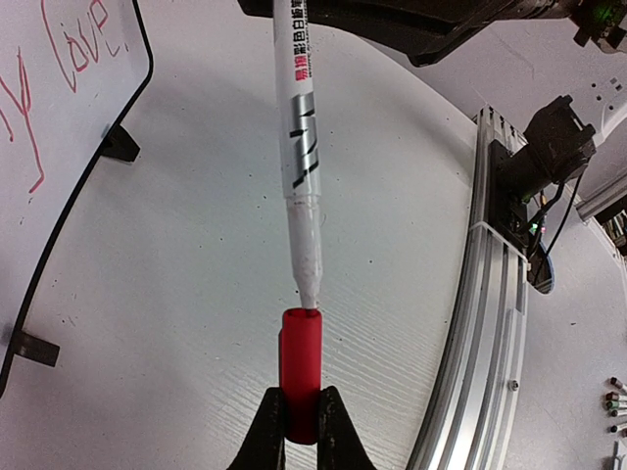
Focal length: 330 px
Comparing how far point 159,95 and point 320,405 are from the camera, the nearer is point 320,405.
Point 89,77 sits 7.0 inches from the camera.
Of point 410,99 and point 159,29, the more distant from the viewpoint is point 410,99.
From the lens, point 243,169 is about 10.6 inches away.
The Euclidean distance from point 236,129 to point 159,95 measures 3.3 inches.
